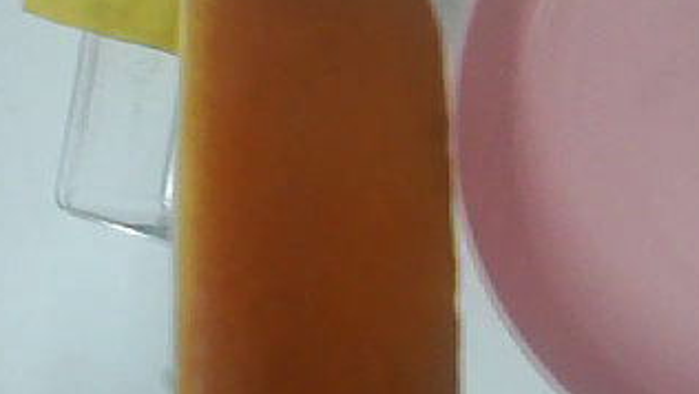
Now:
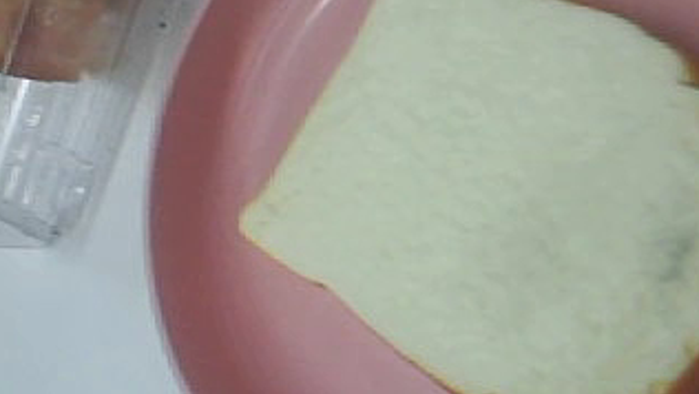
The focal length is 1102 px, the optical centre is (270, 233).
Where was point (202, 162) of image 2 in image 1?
[495, 135]
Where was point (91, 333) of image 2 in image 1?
hidden
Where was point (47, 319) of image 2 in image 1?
hidden
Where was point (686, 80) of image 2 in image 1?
out of view
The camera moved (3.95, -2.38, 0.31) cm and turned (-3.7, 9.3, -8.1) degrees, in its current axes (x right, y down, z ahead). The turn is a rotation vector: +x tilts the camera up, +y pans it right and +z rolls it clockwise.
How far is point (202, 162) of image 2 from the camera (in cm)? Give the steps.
In image 1: (495, 135)
Lens distortion: small
Without the rotation = (495, 135) rotated by (3.7, -9.3, 8.1) degrees = (331, 85)
Parallax in x = 331 − 202 = 129 px
Pixels from centre = 331 − 270 = 61 px
Depth = (focal length × move right − pixels from centre × move ahead) / parallax = (1102 × 3.95 − 61 × 0.31) / 129 = (4352.9 − 18.91) / 129 = 4333.99 / 129 = 33.6 cm
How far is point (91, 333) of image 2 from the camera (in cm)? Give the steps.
In image 1: hidden, so can't triangulate
Depth ≈ 39.2 cm
